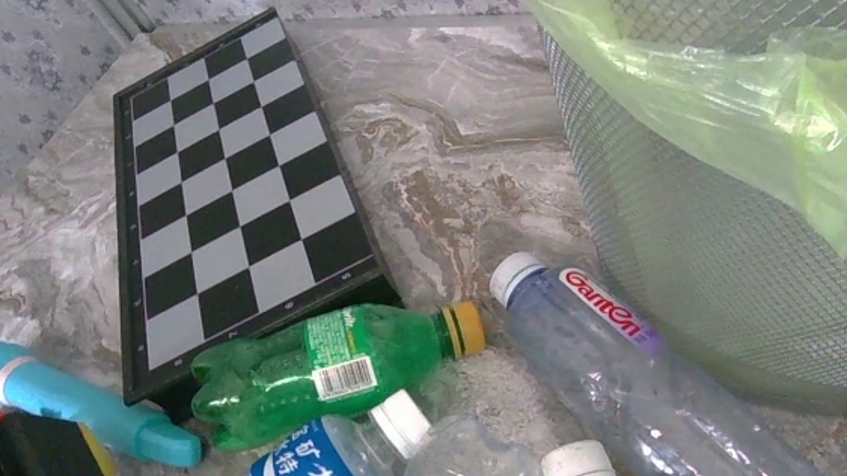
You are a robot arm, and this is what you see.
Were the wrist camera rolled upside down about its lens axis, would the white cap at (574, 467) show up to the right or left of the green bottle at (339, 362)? left
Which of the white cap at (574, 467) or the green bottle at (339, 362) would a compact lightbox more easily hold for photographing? the white cap
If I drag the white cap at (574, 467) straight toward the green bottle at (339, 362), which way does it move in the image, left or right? left
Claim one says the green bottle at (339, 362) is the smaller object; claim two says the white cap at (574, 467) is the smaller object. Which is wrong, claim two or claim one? claim one
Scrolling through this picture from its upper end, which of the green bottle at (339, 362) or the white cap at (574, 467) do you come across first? the green bottle
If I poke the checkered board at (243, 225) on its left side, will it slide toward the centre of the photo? yes
